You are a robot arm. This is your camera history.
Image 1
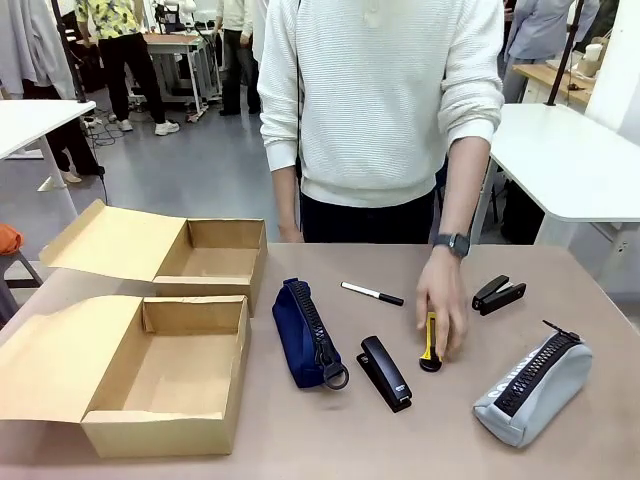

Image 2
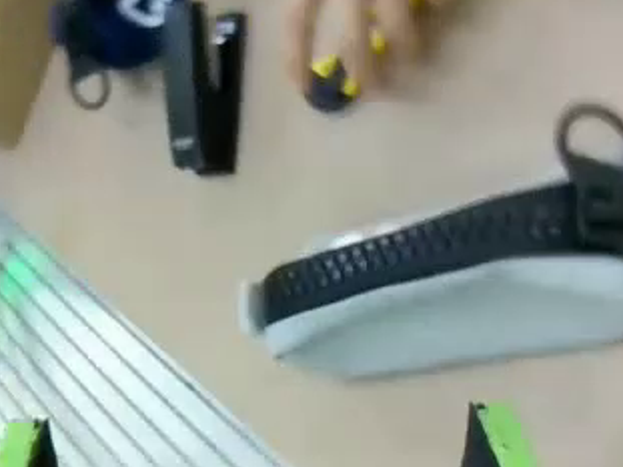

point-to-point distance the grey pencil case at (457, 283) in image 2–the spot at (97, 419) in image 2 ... 0.541m.
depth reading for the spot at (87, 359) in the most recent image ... 0.757m.
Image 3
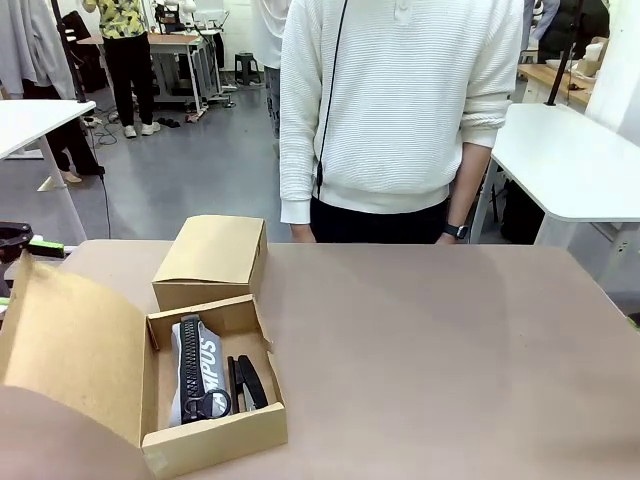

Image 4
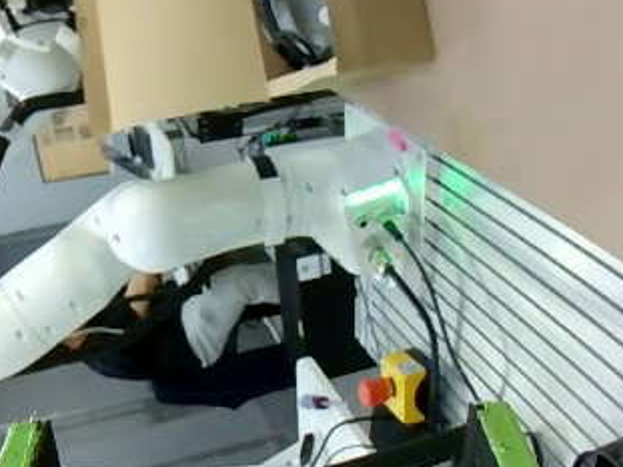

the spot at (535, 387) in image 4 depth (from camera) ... 0.766m.
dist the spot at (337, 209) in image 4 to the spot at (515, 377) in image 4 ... 0.308m.
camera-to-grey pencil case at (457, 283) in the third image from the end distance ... 0.312m.
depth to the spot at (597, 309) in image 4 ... 0.647m.
